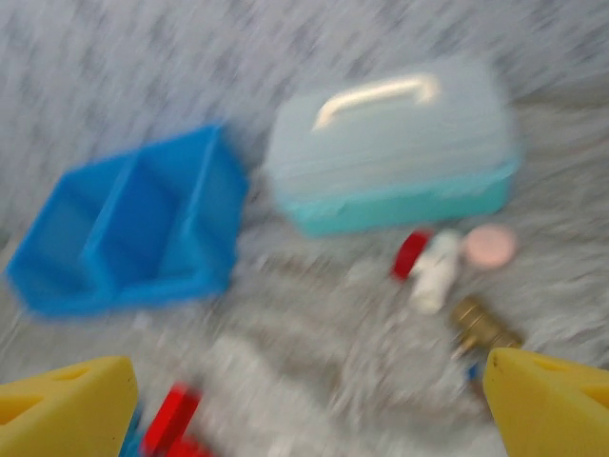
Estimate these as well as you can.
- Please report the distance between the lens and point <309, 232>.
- That's 48.4 centimeters.
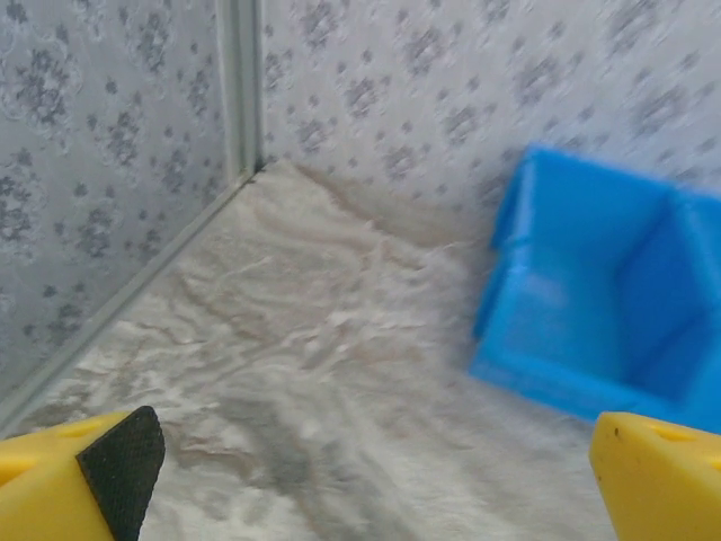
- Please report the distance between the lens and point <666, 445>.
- That's 7.2 centimeters.
